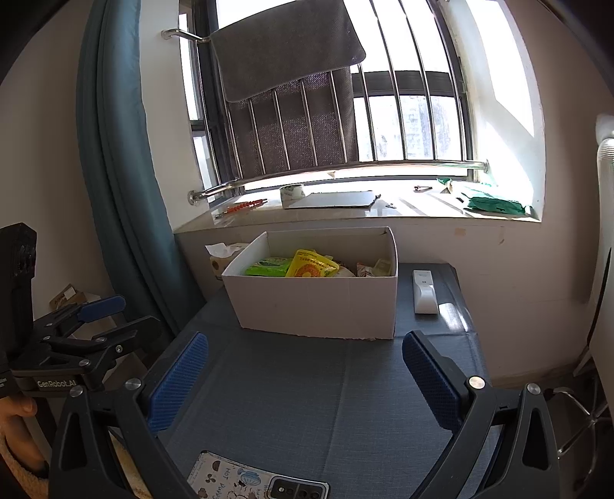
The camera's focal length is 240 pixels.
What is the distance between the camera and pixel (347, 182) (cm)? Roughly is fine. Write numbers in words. One hundred three centimetres
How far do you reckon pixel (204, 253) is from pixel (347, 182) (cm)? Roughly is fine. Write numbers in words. Sixty-nine centimetres
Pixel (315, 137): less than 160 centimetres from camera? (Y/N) Y
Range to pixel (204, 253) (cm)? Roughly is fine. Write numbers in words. Seventy-seven centimetres
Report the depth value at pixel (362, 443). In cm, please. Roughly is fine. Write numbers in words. Twenty-one centimetres
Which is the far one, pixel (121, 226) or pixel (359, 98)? Pixel (359, 98)
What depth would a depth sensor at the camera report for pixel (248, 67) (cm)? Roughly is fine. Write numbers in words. Seventy-five centimetres
